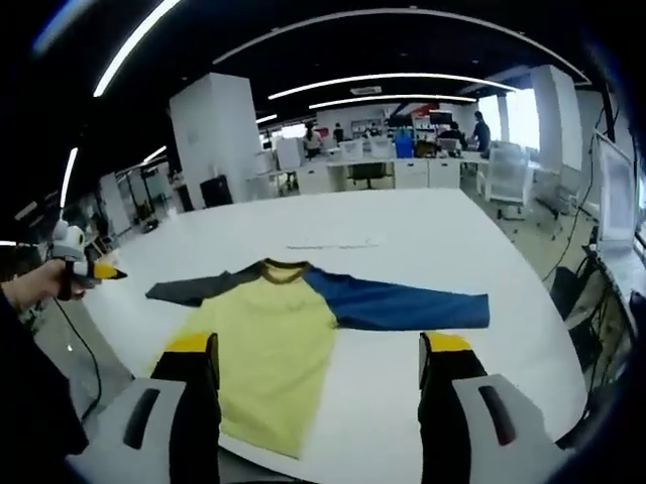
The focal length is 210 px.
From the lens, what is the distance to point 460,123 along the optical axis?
4890mm

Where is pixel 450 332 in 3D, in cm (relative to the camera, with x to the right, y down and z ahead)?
(22.7, 15.5, 29.5)

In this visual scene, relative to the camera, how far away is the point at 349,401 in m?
0.24

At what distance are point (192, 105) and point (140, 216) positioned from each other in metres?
4.76

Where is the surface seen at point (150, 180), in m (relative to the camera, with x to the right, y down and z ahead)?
(-5.325, -1.954, 5.034)

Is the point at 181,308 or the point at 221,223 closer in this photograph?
the point at 181,308

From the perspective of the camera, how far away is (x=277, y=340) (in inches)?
14.04

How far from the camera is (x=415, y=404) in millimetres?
205

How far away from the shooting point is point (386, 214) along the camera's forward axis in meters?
0.80

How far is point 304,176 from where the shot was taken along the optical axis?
8.347 feet

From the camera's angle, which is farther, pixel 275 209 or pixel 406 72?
pixel 406 72

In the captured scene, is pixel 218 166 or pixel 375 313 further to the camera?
pixel 218 166

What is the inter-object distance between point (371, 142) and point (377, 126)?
4.55 metres

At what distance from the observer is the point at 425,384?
0.07 meters

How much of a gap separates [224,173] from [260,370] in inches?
121.02

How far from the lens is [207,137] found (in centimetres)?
258.7

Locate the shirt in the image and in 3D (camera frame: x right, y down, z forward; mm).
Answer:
[267, 353], at (-89, 194, 332)

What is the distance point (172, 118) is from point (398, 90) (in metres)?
6.04
